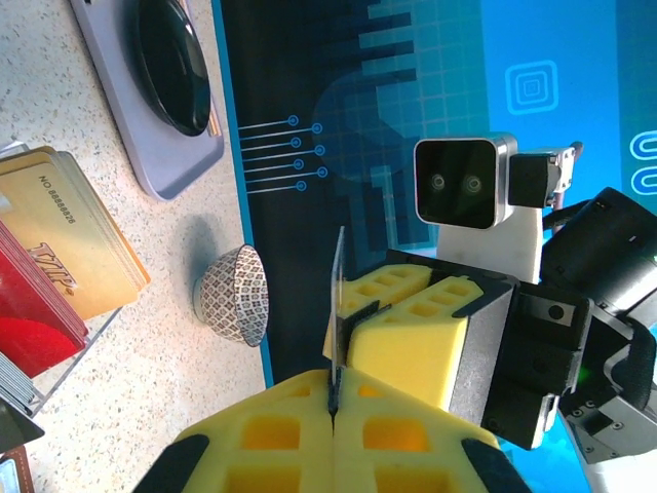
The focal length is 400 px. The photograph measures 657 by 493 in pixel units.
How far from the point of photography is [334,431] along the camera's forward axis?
0.208ft

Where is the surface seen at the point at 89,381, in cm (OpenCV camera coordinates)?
(-17.1, 9.7, 28.4)

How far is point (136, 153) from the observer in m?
0.351

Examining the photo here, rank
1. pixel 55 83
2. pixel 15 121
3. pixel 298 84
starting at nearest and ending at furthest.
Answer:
pixel 15 121, pixel 55 83, pixel 298 84

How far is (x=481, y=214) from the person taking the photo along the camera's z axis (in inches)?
7.13

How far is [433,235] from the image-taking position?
0.674m

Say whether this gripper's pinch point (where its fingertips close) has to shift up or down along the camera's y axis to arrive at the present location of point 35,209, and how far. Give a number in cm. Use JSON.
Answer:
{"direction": "up", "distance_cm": 5.1}

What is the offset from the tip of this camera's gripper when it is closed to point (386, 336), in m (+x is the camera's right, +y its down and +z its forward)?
(0.018, -0.005, 0.037)

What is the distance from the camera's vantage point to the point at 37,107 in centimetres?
26.4

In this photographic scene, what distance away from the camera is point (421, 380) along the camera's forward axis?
131 mm

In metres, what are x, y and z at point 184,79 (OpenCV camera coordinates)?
(-0.161, -0.186, 0.443)

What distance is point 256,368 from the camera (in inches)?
24.69

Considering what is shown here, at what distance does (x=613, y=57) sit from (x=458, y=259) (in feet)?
2.006

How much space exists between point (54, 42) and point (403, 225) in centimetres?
52.3

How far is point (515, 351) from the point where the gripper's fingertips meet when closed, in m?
0.112

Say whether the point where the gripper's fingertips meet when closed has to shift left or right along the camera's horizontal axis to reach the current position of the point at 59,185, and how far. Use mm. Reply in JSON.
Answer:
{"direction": "left", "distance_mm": 121}

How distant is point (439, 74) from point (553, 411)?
1.929 feet

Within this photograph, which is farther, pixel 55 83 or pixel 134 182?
pixel 134 182

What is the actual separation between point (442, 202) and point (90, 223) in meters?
0.169

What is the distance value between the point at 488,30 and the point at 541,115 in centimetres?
15.8

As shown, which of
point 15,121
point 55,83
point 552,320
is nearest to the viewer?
point 552,320

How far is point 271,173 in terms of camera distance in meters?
0.696

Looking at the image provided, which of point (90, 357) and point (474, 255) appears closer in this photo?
point (474, 255)

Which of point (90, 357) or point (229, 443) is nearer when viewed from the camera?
point (229, 443)

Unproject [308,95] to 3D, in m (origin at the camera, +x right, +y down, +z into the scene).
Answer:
(-0.034, -0.254, 0.672)

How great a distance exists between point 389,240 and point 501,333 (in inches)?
20.89

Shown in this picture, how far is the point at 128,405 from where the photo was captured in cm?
32.3
